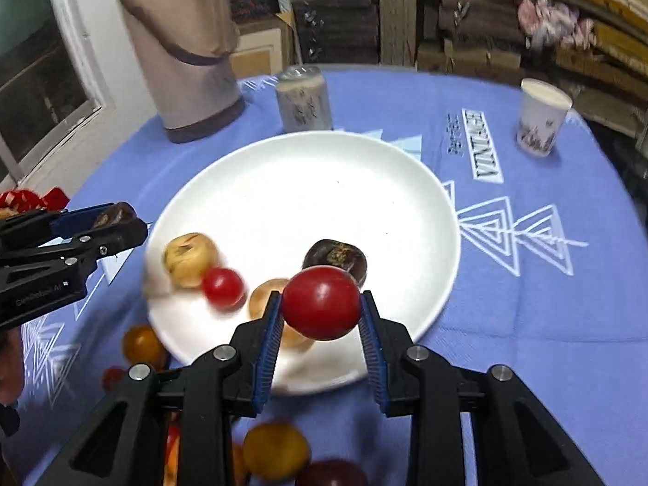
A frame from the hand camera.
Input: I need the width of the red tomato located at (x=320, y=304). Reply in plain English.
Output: I'd estimate 1.2 inches.
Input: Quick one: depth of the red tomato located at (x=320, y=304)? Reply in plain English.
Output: The camera is 4.0 inches from the red tomato located at (x=320, y=304).
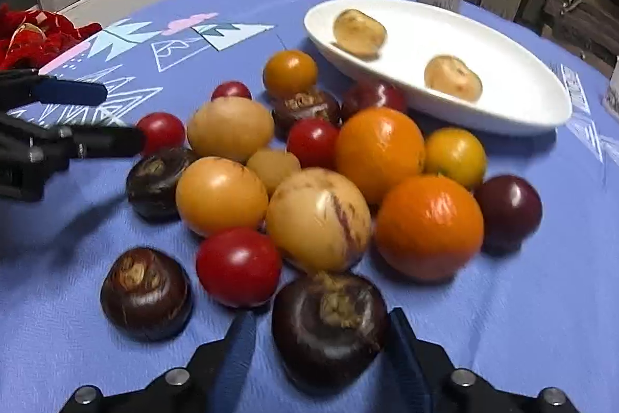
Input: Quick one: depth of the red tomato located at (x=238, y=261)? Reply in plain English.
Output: The camera is 4.3 inches from the red tomato located at (x=238, y=261).
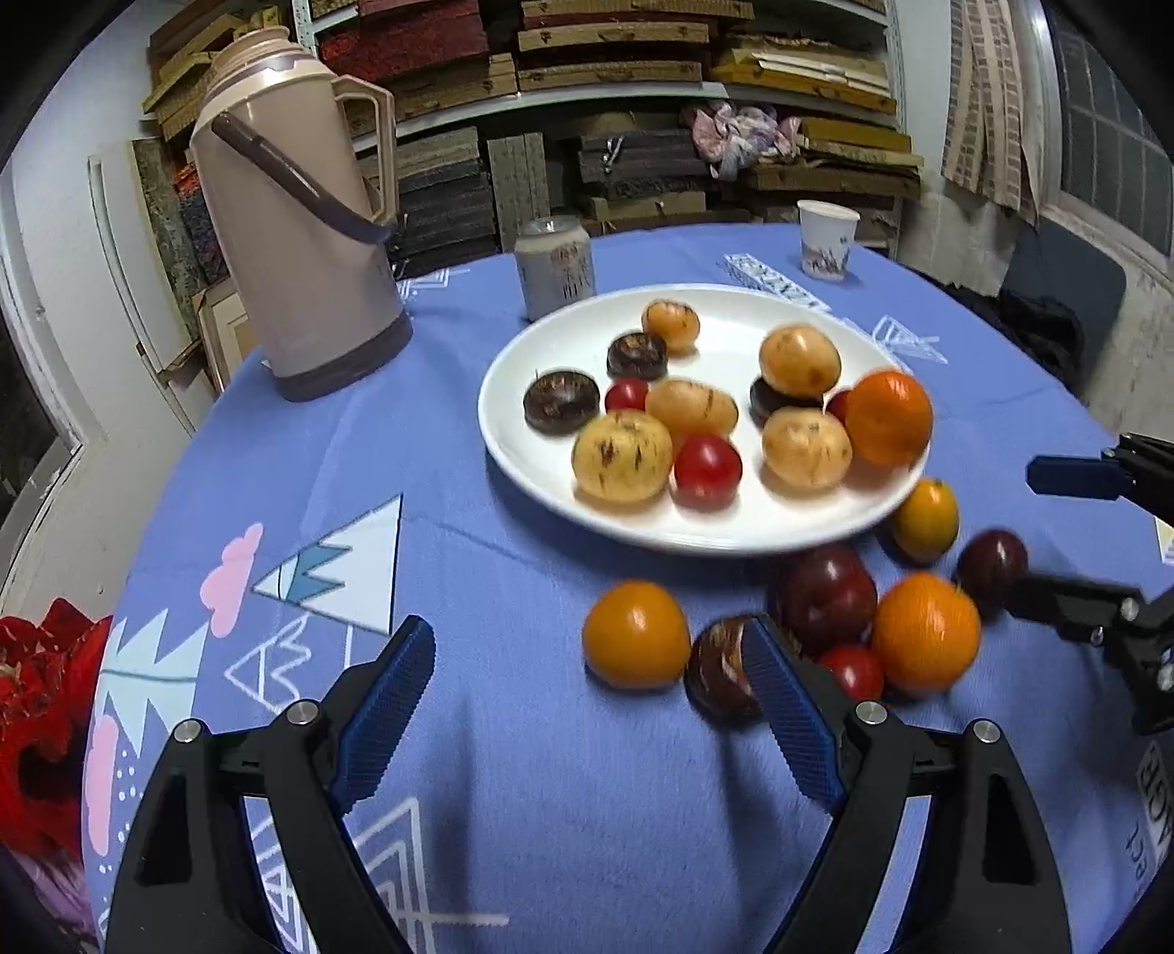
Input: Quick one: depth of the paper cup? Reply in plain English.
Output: The camera is 14.6 inches from the paper cup.
